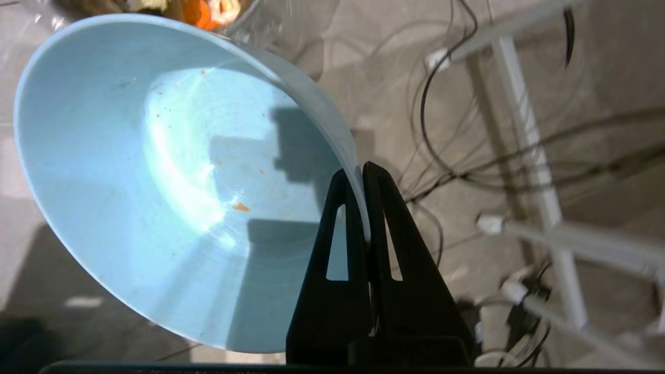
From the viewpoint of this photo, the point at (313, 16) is 58.1 centimetres away.
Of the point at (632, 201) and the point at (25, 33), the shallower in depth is the point at (25, 33).
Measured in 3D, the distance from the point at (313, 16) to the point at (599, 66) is 64.7 centimetres.
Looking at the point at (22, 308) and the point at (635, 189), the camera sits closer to the point at (22, 308).
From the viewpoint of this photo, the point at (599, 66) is 73.5 centimetres away.
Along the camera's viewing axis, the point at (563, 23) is 69.7 centimetres out.
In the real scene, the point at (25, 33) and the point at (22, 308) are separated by 42.1 centimetres, point to point.
